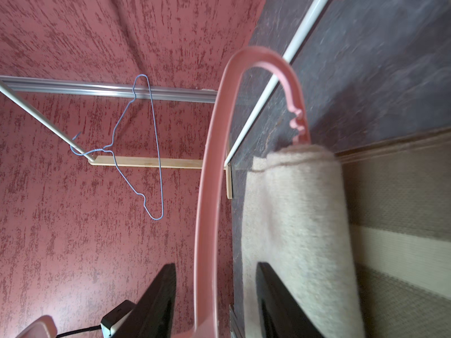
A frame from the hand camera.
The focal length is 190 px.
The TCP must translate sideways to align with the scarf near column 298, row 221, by 72 mm to the right.
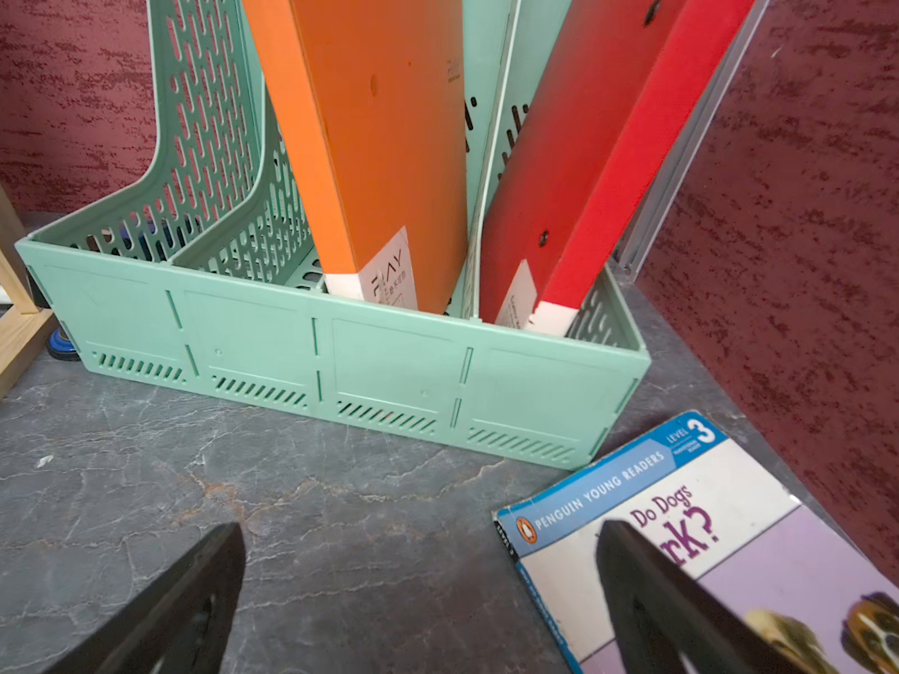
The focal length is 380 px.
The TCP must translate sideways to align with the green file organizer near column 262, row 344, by 87 mm to the left.
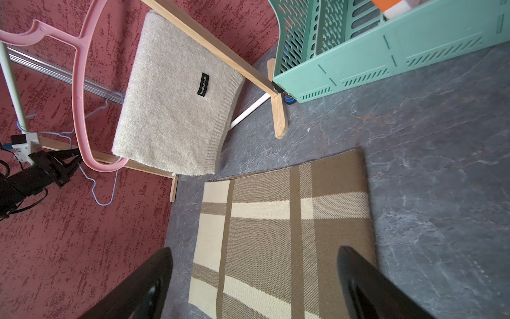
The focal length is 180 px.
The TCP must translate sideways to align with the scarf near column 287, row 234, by 59 mm to the right.
